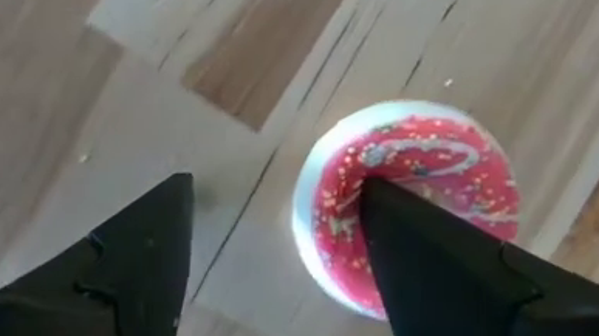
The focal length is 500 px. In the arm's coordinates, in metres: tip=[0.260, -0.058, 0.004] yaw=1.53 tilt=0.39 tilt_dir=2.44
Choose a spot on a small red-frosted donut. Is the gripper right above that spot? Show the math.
Small red-frosted donut: at (423, 180)
Spot straight below the gripper: (288, 202)
Gap right in the image ≈ 0.025 m
Gap up in the image ≈ 0.005 m
Image right, in the arm's axes = (cos(yaw), sin(yaw)) = (cos(1.53), sin(1.53)) = (0.041, 0.999)
Image up, in the arm's axes = (-sin(yaw), cos(yaw)) = (-0.999, 0.041)
Move = gap right · image right + gap up · image up = 0.025 · (0.041, 0.999) + 0.005 · (-0.999, 0.041) = (-0.004, 0.025) m
New position = tip + move = (0.260, -0.058) + (-0.004, 0.025) = (0.256, -0.033) m
Distance to move = √((-0.004)² + 0.025²) = 0.025 m
Lined up (within 0.02 m)? 0.025 ≥ 0.02, so no
